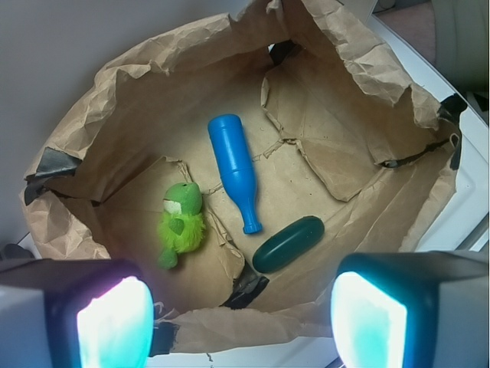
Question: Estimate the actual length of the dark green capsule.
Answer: I'd put the dark green capsule at 74 millimetres.

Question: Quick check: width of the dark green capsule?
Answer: Something like 29 millimetres.

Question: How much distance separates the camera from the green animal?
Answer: The depth is 215 millimetres.

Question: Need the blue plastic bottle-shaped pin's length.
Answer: About 112 millimetres.

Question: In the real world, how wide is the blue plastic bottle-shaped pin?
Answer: It's about 31 millimetres across.

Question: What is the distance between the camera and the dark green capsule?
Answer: 221 millimetres.

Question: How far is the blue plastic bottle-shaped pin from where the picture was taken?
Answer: 226 millimetres, roughly.

